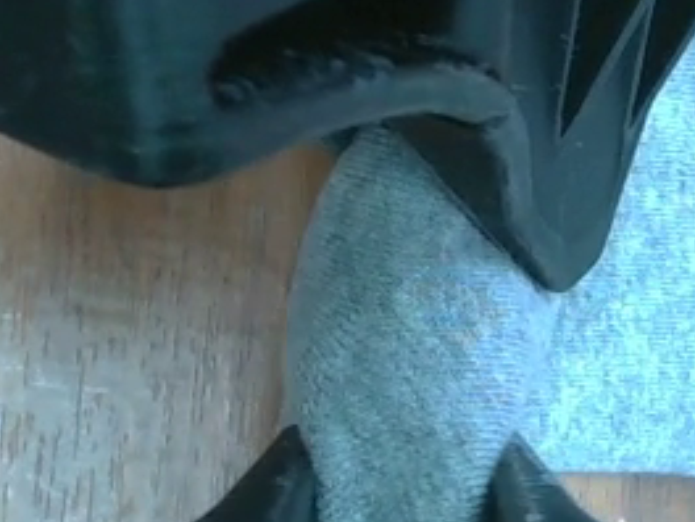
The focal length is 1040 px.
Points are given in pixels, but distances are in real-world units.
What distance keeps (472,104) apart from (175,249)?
100 millimetres

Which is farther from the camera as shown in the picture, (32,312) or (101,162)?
(32,312)

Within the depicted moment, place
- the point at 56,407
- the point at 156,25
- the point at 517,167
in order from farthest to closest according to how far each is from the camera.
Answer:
the point at 56,407 → the point at 517,167 → the point at 156,25

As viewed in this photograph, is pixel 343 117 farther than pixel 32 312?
No

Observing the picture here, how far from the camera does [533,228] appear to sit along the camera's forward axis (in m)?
0.126

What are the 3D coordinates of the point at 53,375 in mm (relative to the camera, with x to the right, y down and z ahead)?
(-46, 18, 166)

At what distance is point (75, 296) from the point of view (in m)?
0.166

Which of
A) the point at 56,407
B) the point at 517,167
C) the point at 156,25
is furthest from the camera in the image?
the point at 56,407

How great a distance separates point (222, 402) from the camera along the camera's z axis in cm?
16.7

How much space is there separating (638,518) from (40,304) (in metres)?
0.104

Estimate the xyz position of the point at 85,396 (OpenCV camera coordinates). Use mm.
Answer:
(-41, 22, 166)

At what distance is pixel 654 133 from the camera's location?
0.170 metres

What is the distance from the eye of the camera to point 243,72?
1.98 inches

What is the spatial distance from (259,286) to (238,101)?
0.393 feet

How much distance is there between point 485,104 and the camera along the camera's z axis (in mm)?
78

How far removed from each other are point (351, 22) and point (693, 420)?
123mm

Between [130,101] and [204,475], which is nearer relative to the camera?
[130,101]

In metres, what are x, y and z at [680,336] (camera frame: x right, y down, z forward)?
(0.055, 0.012, 0.166)

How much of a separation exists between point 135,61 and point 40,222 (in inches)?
5.04

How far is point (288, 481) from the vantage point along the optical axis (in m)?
0.119

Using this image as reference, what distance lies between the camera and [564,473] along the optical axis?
0.171 meters

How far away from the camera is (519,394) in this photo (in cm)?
12.9

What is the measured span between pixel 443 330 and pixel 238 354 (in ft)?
0.168
